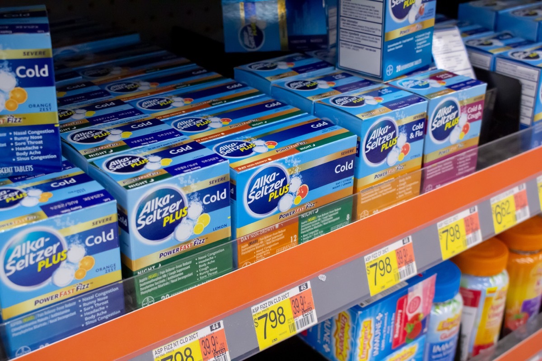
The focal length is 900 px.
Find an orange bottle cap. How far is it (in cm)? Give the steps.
Location: (483, 258)
Edge pixels: (457, 266), (507, 252)
Size in pixels = sqrt((507 - 457)^2 + (266 - 252)^2) = 52 px
Actual size ≈ 6.2 cm
Distance = focal length * actual size / size in pixels = 900 * 6.2 / 52 = 107.3 cm
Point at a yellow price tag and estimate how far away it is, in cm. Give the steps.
Location: (284, 315)
Edge pixels: (255, 335), (311, 296)
Size in pixels = sqrt((311 - 255)^2 + (335 - 296)^2) = 68 px
Actual size ≈ 6.1 cm
Distance = focal length * actual size / size in pixels = 900 * 6.1 / 68 = 80.7 cm
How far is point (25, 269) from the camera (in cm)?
67.6
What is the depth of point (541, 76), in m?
0.968
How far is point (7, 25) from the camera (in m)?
0.692
